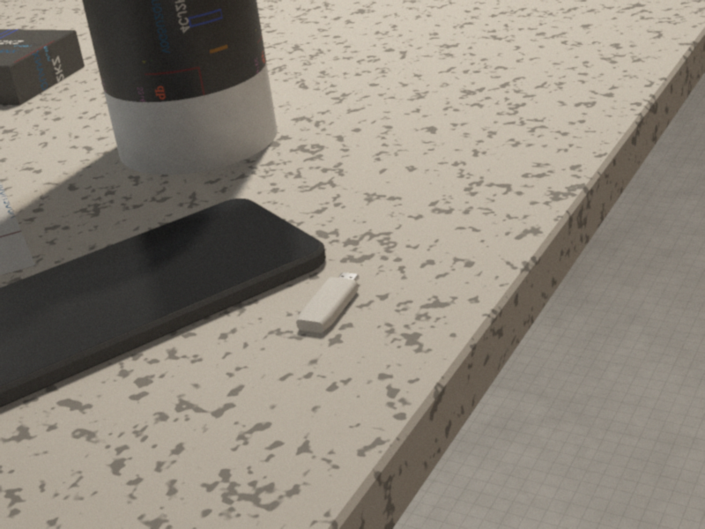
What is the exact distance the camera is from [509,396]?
1599mm

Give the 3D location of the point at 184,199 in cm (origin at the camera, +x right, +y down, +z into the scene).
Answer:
(-8.3, -3.2, 54.0)

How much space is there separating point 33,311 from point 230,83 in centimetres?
17.2

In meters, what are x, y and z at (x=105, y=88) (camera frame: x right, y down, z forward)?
(-0.128, -0.091, 0.570)

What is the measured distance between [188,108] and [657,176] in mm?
1759

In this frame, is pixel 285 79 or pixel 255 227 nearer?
pixel 255 227

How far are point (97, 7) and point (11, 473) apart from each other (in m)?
0.261

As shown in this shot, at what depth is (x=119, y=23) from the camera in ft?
1.751

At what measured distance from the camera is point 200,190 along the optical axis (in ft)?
1.795

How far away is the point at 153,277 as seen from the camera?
45.6cm

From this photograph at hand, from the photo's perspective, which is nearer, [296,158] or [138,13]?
[138,13]

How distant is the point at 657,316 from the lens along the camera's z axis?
173.5 centimetres

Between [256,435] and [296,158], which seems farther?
[296,158]

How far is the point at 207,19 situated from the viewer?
1.756 feet

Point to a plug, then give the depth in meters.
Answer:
[328,303], 0.425 meters

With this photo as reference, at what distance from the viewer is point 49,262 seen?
0.498 m

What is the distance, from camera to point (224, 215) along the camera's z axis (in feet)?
1.640

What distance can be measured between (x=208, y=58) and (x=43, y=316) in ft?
0.557
